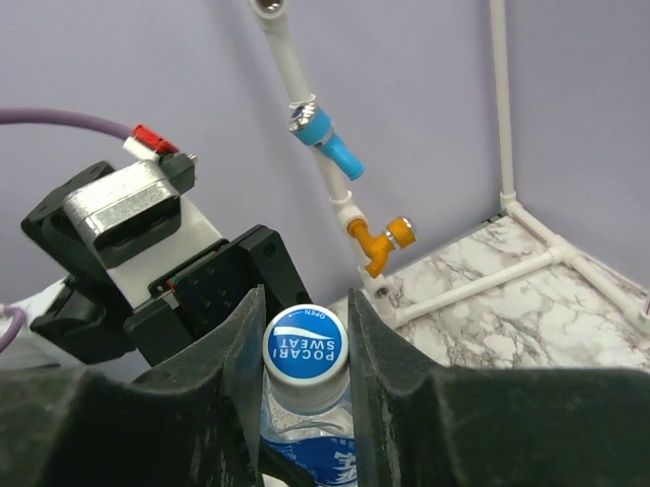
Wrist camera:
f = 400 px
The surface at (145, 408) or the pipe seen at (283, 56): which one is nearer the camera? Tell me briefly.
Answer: The surface at (145, 408) is in front.
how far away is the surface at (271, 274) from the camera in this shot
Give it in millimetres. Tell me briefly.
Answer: The depth is 213 mm.
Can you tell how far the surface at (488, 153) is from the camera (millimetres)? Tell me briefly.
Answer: Approximately 845 mm.
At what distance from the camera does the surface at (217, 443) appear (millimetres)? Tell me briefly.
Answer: Close to 66 mm.
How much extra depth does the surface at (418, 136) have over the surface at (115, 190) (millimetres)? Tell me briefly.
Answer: Approximately 595 mm.
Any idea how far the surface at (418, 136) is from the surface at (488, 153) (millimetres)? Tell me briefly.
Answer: It comes to 187 mm.
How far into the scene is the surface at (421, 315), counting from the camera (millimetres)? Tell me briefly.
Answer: Somewhere near 769 mm.
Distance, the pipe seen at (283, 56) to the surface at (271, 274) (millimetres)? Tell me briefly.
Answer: Approximately 319 mm.
